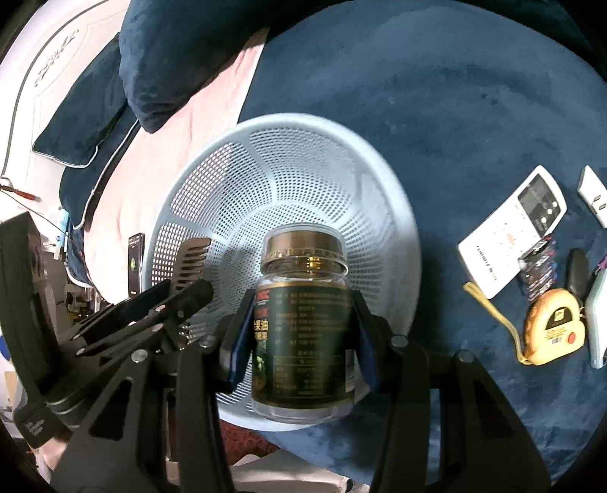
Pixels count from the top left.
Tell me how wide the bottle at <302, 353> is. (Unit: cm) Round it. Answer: about 4 centimetres
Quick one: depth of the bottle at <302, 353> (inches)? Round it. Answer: about 3 inches
